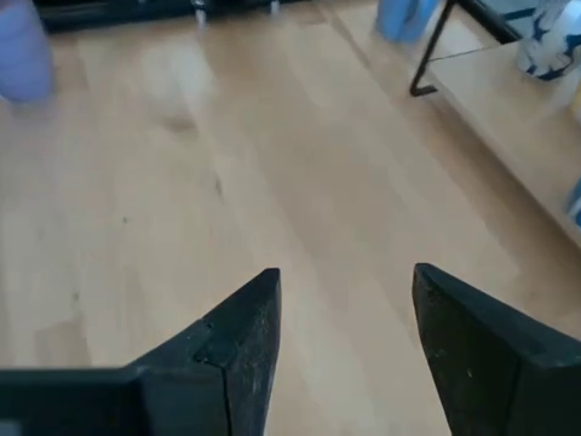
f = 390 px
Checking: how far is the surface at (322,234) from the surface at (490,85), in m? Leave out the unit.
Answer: 0.276
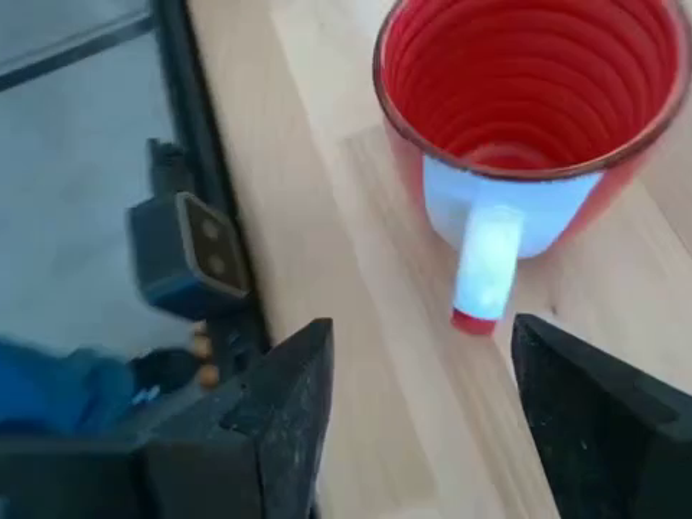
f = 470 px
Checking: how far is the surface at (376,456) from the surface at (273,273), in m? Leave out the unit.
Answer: 0.101
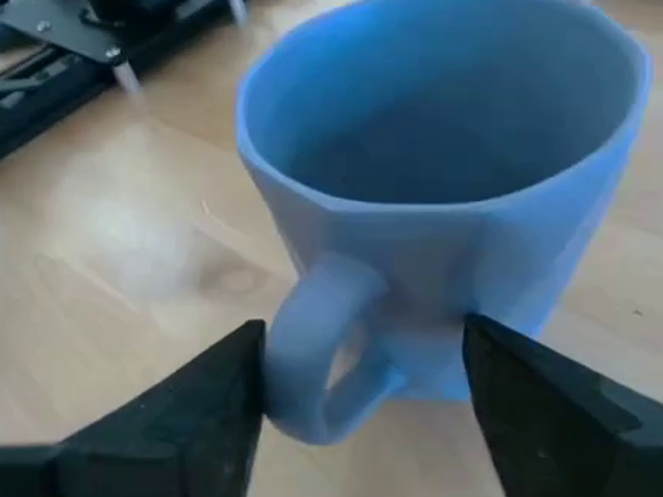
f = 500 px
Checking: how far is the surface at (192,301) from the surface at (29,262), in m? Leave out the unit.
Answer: 0.098
